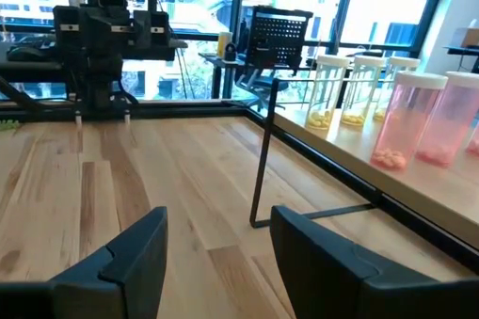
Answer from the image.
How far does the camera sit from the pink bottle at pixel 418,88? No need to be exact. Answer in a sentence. I'd say 7 inches.
